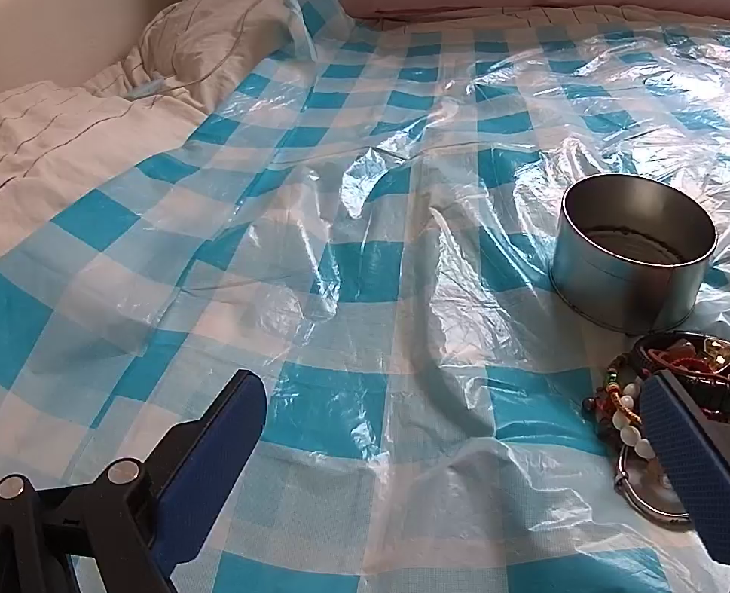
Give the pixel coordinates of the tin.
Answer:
[634, 259]

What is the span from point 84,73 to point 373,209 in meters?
0.64

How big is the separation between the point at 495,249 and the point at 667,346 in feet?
0.41

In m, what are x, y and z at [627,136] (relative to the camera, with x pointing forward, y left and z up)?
(0.367, -0.243, 0.148)

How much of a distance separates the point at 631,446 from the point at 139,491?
180 mm

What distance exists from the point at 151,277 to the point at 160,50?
23.50 inches

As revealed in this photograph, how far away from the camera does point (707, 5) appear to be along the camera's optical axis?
22.78 inches

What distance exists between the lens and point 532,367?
22.5cm

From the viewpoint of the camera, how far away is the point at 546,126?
40.5 centimetres

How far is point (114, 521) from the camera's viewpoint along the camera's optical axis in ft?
0.20

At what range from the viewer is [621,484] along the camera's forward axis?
0.16 metres

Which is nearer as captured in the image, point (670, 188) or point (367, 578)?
point (367, 578)

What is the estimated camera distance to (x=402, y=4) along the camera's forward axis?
0.77 meters

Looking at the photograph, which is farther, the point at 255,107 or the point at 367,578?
the point at 255,107

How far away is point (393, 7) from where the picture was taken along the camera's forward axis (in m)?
0.78

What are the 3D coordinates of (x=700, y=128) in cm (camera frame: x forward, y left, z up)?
(35.6, -33.5, 16.6)

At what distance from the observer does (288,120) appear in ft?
1.65

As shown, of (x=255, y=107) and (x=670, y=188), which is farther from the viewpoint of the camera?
(x=255, y=107)
